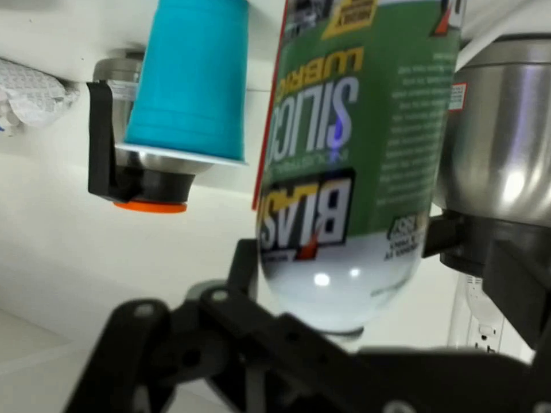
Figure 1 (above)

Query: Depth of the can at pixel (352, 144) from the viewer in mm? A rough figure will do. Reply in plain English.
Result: In camera coordinates, the can at pixel (352, 144) has a depth of 132 millimeters.
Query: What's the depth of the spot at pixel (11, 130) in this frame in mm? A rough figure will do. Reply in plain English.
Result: The z-distance from the camera to the spot at pixel (11, 130) is 800 millimeters.
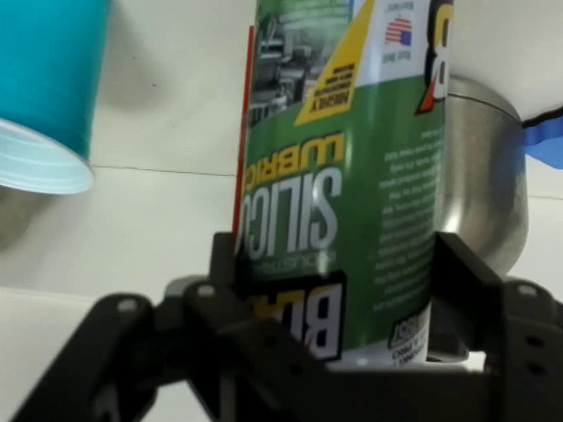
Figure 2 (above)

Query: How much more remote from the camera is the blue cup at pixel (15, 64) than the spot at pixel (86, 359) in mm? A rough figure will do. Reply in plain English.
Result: Compared with the spot at pixel (86, 359), the blue cup at pixel (15, 64) is farther from the lens by 116 millimeters.
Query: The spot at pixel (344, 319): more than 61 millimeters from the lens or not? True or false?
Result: true
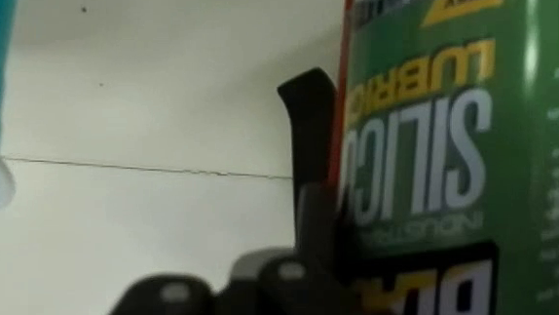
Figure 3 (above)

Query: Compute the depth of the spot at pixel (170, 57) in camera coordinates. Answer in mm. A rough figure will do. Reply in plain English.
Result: Measured from the camera, the spot at pixel (170, 57) is 337 millimeters away.
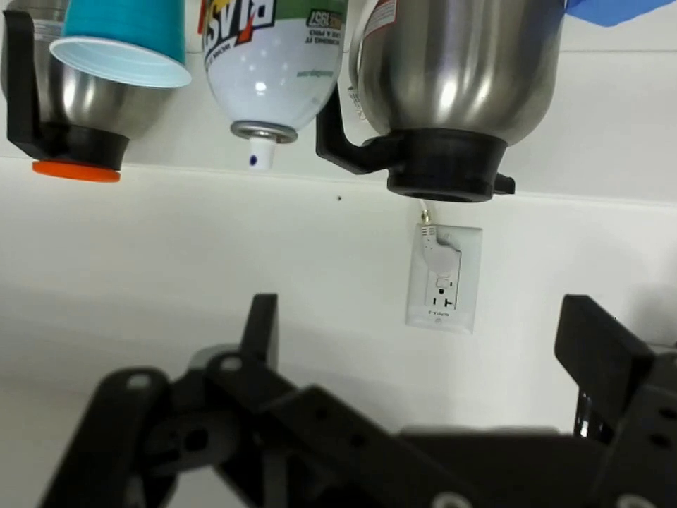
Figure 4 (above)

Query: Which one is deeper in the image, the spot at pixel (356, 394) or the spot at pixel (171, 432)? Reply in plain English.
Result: Of the spot at pixel (171, 432) and the spot at pixel (356, 394), the one with the larger depth is the spot at pixel (356, 394).
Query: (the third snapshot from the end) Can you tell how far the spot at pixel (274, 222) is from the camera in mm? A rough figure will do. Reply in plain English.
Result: The spot at pixel (274, 222) has a depth from the camera of 134 millimeters.
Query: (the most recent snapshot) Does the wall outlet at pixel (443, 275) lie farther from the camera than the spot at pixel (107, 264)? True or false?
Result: false
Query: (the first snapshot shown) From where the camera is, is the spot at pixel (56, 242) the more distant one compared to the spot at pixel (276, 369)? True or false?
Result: true
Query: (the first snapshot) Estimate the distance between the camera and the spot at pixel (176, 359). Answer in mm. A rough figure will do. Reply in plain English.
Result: The photo places the spot at pixel (176, 359) at a depth of 112 millimeters.
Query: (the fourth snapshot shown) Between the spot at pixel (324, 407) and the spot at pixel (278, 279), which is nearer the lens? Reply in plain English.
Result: Depth-wise, of the spot at pixel (278, 279) and the spot at pixel (324, 407), the nearer is the spot at pixel (324, 407).
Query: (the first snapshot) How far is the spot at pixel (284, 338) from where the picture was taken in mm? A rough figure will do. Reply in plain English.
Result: The estimated depth of the spot at pixel (284, 338) from the camera is 90 millimeters.
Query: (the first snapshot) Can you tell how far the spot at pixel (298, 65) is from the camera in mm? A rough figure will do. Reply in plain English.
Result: The range from the camera to the spot at pixel (298, 65) is 140 millimeters.
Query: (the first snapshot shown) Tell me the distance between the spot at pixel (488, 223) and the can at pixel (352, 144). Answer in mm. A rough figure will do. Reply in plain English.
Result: The distance of the spot at pixel (488, 223) from the can at pixel (352, 144) is about 222 millimeters.
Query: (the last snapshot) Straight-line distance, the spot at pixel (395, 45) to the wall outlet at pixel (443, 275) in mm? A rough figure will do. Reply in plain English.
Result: The distance of the spot at pixel (395, 45) from the wall outlet at pixel (443, 275) is about 264 millimeters.
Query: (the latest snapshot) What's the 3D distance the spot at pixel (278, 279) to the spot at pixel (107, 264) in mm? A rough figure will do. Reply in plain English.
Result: The segment joining the spot at pixel (278, 279) and the spot at pixel (107, 264) has a length of 246 millimeters.
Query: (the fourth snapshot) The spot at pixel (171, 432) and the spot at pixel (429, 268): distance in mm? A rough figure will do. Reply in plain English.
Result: The straight-line distance between the spot at pixel (171, 432) and the spot at pixel (429, 268) is 492 millimeters.
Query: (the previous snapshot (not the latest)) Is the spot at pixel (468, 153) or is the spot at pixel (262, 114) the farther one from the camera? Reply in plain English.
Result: Of the spot at pixel (468, 153) and the spot at pixel (262, 114), the more distant from the viewpoint is the spot at pixel (262, 114).
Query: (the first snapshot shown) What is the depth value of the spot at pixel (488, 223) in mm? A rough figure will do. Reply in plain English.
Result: The scene depth at the spot at pixel (488, 223) is 306 millimeters.
